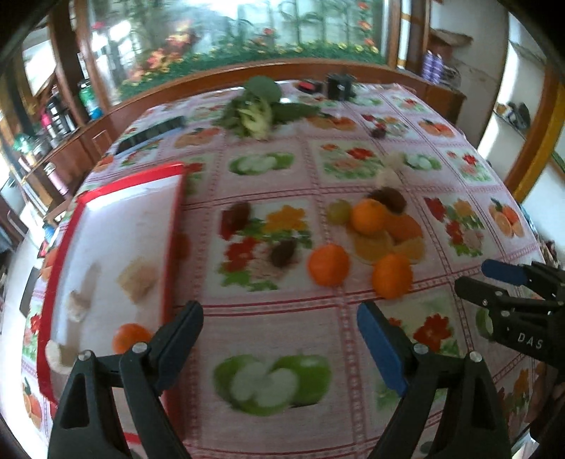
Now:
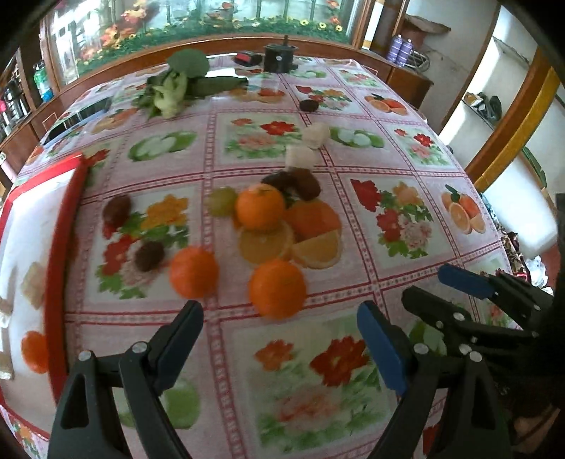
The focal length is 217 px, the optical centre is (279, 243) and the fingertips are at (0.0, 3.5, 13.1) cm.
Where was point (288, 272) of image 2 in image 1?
[401, 262]
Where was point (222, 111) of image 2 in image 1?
[308, 136]
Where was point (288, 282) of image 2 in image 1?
[403, 271]
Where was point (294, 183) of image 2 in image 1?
[387, 200]
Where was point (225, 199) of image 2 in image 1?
[342, 210]
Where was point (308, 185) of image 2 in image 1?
[397, 201]
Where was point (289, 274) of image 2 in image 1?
[402, 264]
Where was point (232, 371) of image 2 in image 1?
[358, 345]
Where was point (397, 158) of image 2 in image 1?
[453, 178]
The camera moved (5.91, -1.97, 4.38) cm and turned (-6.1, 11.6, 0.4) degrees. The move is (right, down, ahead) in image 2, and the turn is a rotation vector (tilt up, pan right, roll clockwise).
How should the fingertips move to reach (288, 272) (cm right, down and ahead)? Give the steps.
Same point in image 1: (401, 262)
Lens distortion: too large to triangulate
Depth ≈ 12.7 cm
Right of the camera = (x - centre x) · depth / focal length = (288 - 279) · 12.7 / 217 = 0.5 cm
Down from the camera = (y - centre y) · depth / focal length = (272 - 243) · 12.7 / 217 = 1.7 cm
Offset = (right, down, depth) - fingertips = (0.5, 1.7, 12.7) - (0.0, 3.5, 13.1) = (0.5, -1.8, -0.4) cm
If I closed now, would that point be between the fingertips? maybe
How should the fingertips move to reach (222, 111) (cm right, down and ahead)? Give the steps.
Same point in image 1: (308, 136)
Lens distortion: too large to triangulate
Depth ≈ 24.2 cm
Right of the camera ≈ -7.6 cm
Down from the camera ≈ -17.4 cm
Offset = (right, down, depth) - fingertips = (-7.6, -17.4, 24.2) - (0.0, 3.5, 13.1) = (-7.6, -20.9, 11.1) cm
If I closed now, would that point be between the fingertips? no
